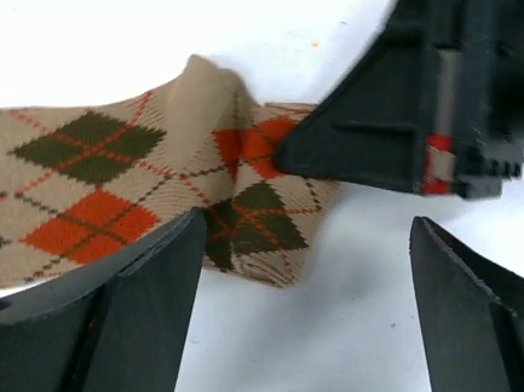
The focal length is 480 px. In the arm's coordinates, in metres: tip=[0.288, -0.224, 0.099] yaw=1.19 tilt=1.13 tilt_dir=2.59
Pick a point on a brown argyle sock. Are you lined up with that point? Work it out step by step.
Brown argyle sock: at (50, 189)
Going straight down, the gripper lands at: (262, 238)
Offset right in the picture: about -0.092 m
Offset up in the picture: about 0.019 m
Picture right, in the arm's axes = (cos(yaw), sin(yaw)) = (cos(1.19), sin(1.19)) = (0.372, 0.928)
Picture up, in the arm's axes = (-sin(yaw), cos(yaw)) = (-0.928, 0.372)
Move = offset right * picture right + offset up * picture up = -0.092 * (0.372, 0.928) + 0.019 * (-0.928, 0.372) = (-0.052, -0.078) m
New position = tip + move = (0.288, -0.224) + (-0.052, -0.078) = (0.236, -0.302) m
Distance to move = sqrt((-0.052)^2 + (-0.078)^2) = 0.094 m
Lined up (within 0.02 m)? 0.094 >= 0.02, so no
